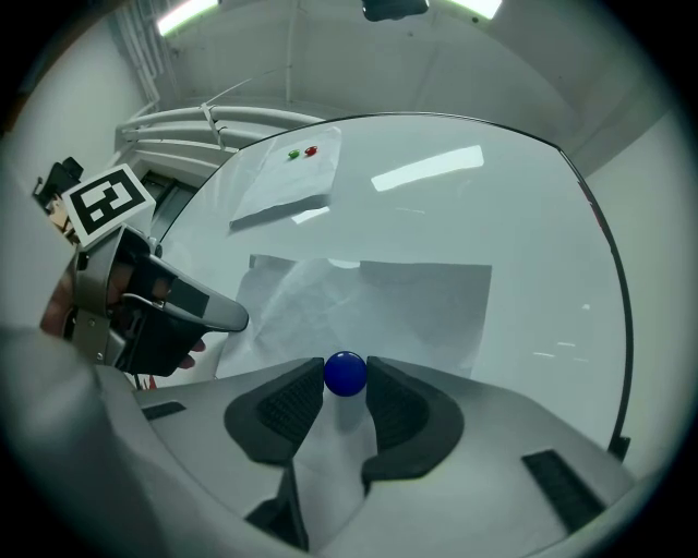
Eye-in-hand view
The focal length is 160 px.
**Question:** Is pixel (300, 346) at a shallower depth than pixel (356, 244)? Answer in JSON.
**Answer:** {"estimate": true}

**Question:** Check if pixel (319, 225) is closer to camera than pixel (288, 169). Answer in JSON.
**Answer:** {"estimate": true}

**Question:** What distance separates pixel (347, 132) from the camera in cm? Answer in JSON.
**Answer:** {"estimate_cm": 32.4}

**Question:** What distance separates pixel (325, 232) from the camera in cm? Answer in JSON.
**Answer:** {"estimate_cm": 18.7}

